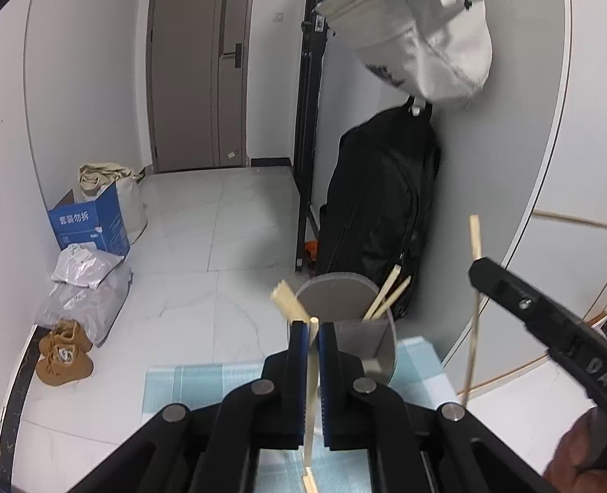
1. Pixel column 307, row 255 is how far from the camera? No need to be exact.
About 1.22 m
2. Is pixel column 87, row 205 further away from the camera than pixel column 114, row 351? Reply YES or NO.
YES
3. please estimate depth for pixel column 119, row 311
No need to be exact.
About 0.94 m
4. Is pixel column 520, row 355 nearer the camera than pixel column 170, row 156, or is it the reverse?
Pixel column 520, row 355
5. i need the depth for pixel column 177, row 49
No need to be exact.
About 1.70 m
